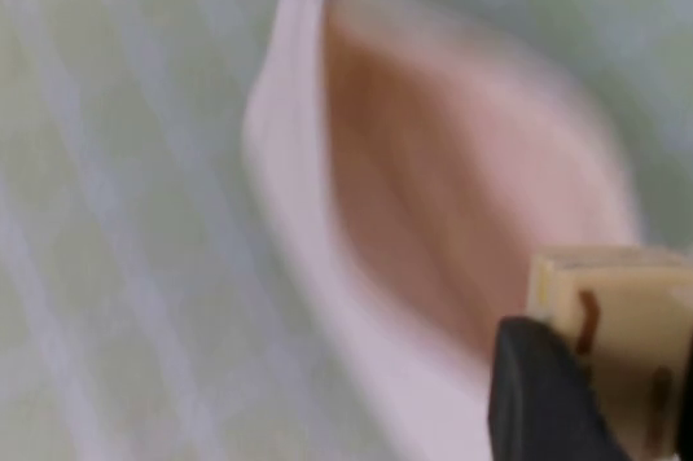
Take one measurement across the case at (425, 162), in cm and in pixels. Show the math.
Real size ≈ 15.9 cm
Edges: (318, 319), (507, 44)
Apparent size = √((507 - 318)² + (319 - 44)²) = 334 px
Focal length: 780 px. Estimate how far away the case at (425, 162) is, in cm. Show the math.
Depth = focal length × real size / apparent size = 780 × 15.9 / 334 = 37.1 cm
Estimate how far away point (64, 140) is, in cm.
35.6
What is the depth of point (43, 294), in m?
0.333
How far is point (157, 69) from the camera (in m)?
0.367
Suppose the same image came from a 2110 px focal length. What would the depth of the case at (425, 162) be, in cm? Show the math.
Depth = focal length × real size / apparent size = 2110 × 15.9 / 334 = 100.4 cm
